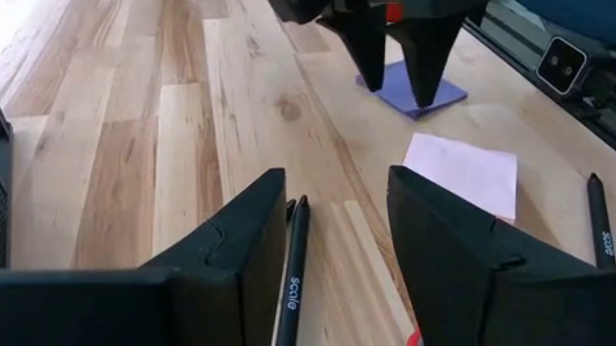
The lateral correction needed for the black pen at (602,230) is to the right.
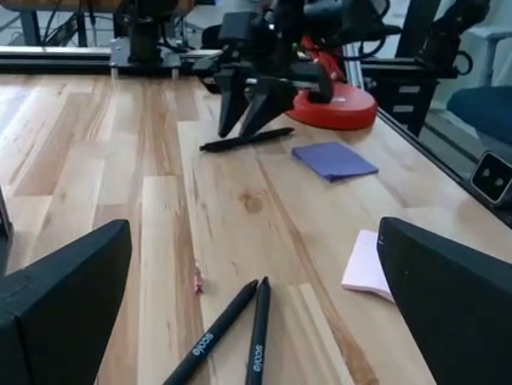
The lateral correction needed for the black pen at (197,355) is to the left.
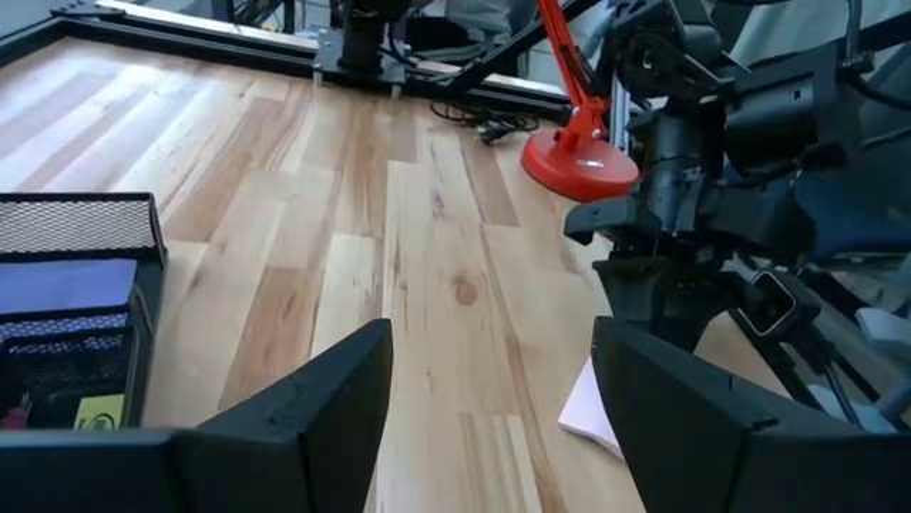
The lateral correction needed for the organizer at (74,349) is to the left.
